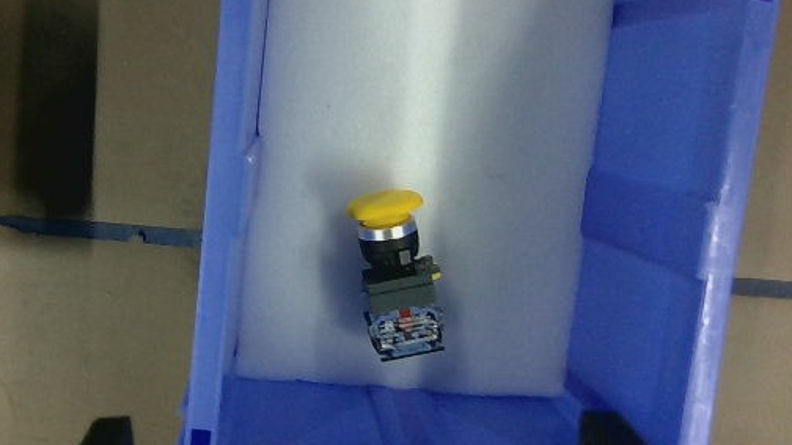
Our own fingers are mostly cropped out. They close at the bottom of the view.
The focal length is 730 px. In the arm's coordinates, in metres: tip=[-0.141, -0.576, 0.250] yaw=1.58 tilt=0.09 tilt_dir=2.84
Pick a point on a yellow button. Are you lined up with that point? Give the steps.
Yellow button: pixel (387, 208)
Going straight down, the gripper lands at: (312, 267)
Gap right in the picture ≈ 0.034 m
Gap up in the picture ≈ 0.034 m
Picture right, in the arm's axes = (cos(yaw), sin(yaw)) = (cos(1.58), sin(1.58)) = (-0.009, 1.000)
Picture up, in the arm's axes = (-sin(yaw), cos(yaw)) = (-1.000, -0.009)
Move = gap right · picture right + gap up · picture up = 0.034 · (-0.009, 1.000) + 0.034 · (-1.000, -0.009) = (-0.034, 0.034) m
Target = tip + move = (-0.141, -0.576) + (-0.034, 0.034) = (-0.175, -0.542) m
Length of the move = √((-0.034)² + 0.034²) = 0.048 m
Lined up (within 0.02 m)? 0.048 ≥ 0.02, so no
